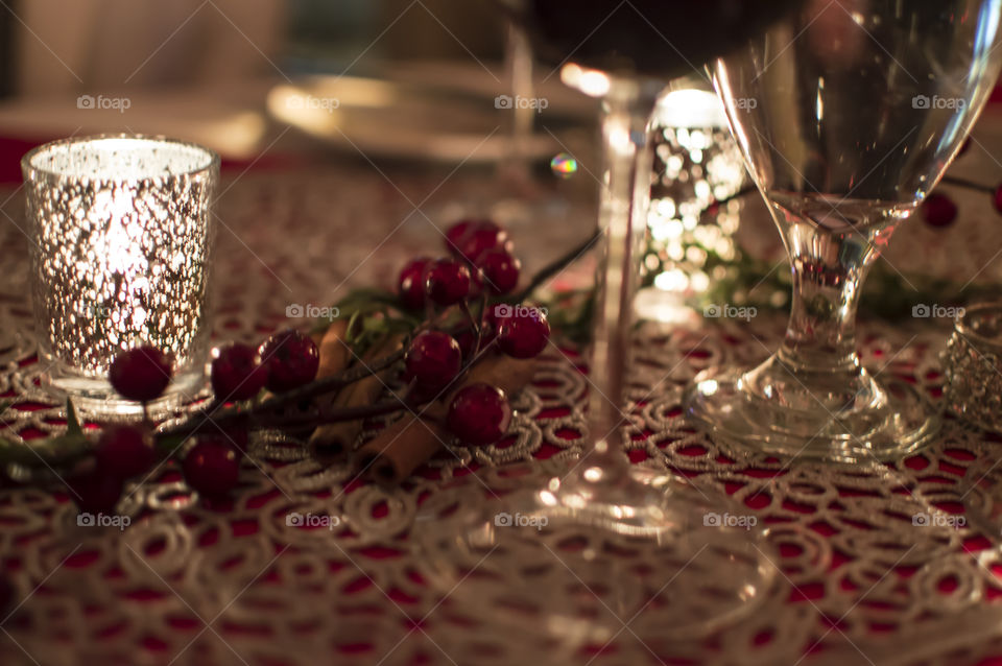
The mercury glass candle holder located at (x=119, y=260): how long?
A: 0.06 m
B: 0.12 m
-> A
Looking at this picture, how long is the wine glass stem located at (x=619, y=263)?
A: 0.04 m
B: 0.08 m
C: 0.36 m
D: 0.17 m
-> B
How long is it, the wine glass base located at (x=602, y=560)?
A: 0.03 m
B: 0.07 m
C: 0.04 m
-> B
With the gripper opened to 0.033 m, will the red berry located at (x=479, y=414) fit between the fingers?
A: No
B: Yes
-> B
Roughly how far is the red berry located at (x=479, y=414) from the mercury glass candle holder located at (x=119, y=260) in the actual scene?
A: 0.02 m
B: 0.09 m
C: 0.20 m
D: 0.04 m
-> B
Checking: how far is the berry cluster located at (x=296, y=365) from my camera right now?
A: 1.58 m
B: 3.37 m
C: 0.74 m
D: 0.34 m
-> D
